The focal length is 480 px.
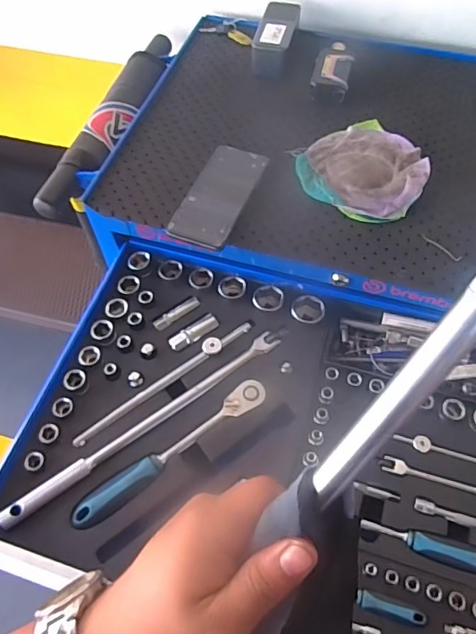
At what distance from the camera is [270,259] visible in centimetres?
62.6

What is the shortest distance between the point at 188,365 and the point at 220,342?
48mm

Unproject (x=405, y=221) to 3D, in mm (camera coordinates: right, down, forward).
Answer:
(203, -115, 576)

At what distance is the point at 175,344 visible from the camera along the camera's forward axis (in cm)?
58.8

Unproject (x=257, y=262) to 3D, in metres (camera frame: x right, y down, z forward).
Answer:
(0.026, -0.072, 0.630)

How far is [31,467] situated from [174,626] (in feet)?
1.123

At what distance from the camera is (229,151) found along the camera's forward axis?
0.625 m

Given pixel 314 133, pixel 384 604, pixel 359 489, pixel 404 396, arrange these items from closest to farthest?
pixel 404 396 < pixel 384 604 < pixel 359 489 < pixel 314 133

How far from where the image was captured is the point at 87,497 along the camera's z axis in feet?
1.640

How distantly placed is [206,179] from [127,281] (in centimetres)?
16.6

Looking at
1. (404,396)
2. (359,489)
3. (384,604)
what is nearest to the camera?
(404,396)

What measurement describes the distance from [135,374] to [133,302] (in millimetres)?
98

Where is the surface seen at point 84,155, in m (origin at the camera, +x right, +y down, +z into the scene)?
(-0.222, -0.233, 0.690)

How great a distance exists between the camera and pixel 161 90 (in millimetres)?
716

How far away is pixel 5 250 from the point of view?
129.3cm

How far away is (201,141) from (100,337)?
0.992 ft

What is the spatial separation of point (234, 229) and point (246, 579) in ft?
1.371

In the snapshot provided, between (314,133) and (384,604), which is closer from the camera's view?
(384,604)

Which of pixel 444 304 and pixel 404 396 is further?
pixel 444 304

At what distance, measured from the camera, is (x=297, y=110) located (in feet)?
2.198

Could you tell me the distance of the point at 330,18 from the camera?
0.805 metres

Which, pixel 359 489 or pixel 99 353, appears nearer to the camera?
pixel 359 489

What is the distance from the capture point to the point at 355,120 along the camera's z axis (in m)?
0.664
